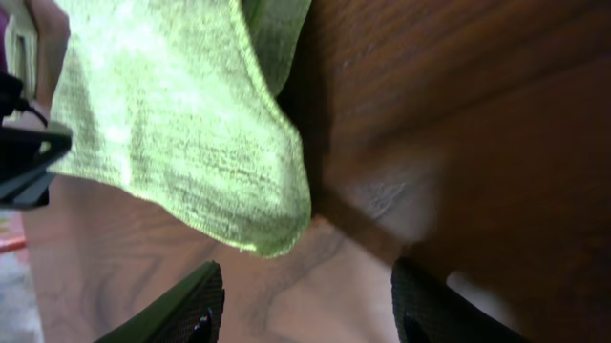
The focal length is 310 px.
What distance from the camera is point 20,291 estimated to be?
93.7 cm

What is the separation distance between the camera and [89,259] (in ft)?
1.14

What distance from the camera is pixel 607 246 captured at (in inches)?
2.56

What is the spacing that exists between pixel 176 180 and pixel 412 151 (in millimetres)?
127

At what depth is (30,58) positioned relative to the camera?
421 millimetres

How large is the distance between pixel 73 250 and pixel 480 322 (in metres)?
0.47

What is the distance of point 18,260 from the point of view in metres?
0.94

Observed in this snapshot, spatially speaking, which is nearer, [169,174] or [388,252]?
[388,252]

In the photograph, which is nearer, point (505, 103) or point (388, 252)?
point (505, 103)

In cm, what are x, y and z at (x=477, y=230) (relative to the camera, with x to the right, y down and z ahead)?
(4.6, 1.6, 8.1)

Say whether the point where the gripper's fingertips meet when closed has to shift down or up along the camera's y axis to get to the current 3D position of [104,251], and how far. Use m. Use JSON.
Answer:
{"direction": "down", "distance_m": 0.046}

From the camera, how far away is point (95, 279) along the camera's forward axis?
338mm

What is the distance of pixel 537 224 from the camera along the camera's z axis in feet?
0.24

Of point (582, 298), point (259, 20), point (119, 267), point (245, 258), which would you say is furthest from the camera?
point (119, 267)

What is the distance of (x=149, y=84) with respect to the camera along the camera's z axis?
17.7 centimetres

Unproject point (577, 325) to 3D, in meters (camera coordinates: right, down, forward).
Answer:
(0.062, 0.035, 0.070)

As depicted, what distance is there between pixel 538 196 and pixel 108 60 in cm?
24.6

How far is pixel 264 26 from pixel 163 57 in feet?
0.23

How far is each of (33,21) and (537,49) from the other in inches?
21.86

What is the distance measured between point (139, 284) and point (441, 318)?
256 mm

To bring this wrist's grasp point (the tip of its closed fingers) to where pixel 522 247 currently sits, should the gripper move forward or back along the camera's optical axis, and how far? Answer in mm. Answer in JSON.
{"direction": "back", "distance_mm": 20}

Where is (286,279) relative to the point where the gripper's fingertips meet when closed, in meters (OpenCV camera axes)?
(-0.007, 0.012, 0.038)

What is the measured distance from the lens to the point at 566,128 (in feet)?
0.22

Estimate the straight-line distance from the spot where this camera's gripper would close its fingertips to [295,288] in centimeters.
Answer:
3.8

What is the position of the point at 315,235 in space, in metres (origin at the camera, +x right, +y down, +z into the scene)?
(0.005, 0.025, 0.119)

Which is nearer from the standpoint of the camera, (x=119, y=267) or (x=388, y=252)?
(x=388, y=252)

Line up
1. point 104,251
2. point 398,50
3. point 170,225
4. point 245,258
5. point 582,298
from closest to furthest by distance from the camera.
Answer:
point 582,298
point 398,50
point 245,258
point 170,225
point 104,251
